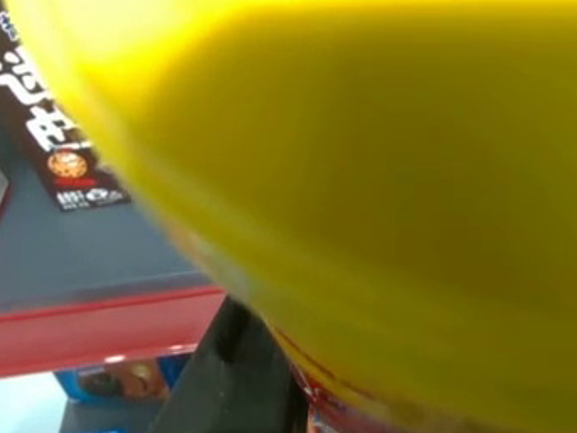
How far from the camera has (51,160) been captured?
0.373 meters

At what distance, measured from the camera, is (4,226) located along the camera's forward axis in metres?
0.395

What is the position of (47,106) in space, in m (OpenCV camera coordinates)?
(-0.137, -0.064, 0.349)

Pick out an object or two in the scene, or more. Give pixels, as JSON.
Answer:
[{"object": "yellow-lidded held can", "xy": [522, 169]}]

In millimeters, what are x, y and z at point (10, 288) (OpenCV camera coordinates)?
(-162, 43, 359)

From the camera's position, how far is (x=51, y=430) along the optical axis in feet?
2.652

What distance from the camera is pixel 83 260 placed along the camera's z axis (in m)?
0.365

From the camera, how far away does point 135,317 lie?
0.343 m

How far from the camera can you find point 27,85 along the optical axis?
1.113ft

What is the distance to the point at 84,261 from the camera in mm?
363

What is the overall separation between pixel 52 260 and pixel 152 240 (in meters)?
0.061

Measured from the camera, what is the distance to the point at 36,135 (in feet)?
1.188
